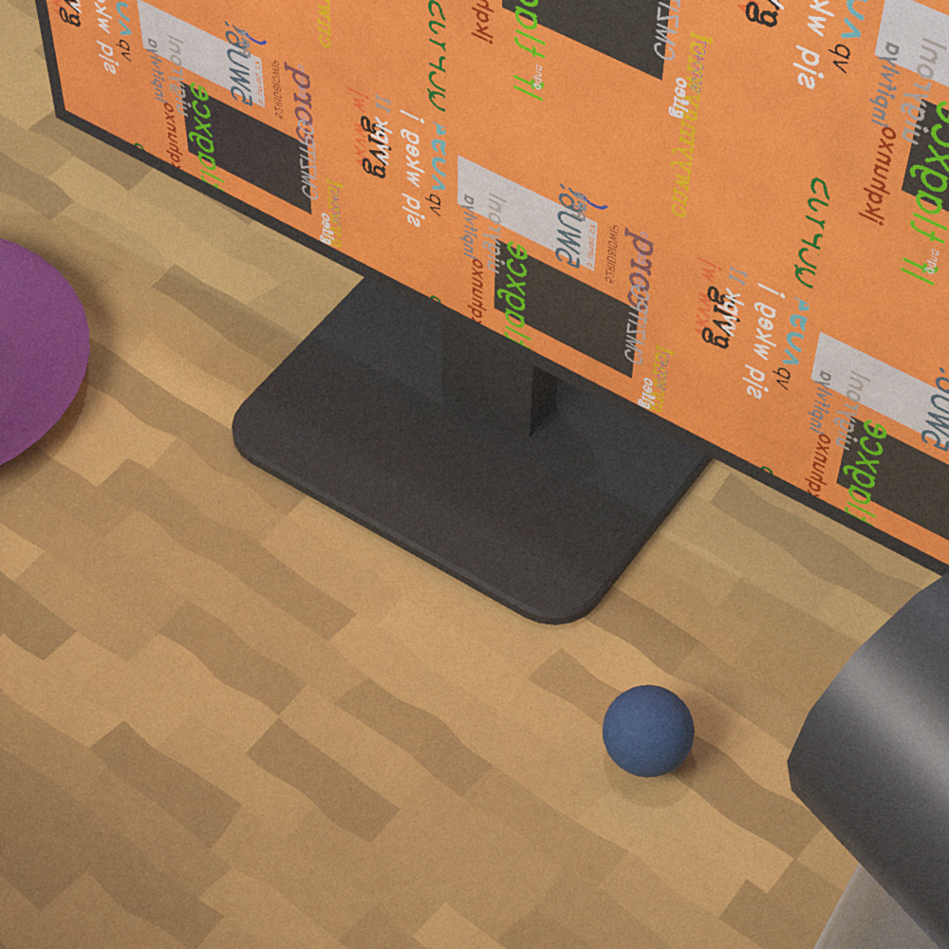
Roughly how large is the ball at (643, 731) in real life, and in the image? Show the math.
True size ≈ 4.2 cm
Opposite edges: (602, 731), (694, 731)
Apparent size = 694 - 602 = 92 px
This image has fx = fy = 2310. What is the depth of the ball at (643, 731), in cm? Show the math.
Distance from the camera = focal length * true size / apparent size = 2310 * 4.2 / 92 = 105.5 cm
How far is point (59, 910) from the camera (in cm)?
103.6
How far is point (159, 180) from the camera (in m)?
1.318
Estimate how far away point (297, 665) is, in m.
1.117
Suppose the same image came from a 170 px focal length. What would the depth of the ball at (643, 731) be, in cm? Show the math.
Distance from the camera = focal length * true size / apparent size = 170 * 4.2 / 92 = 7.8 cm
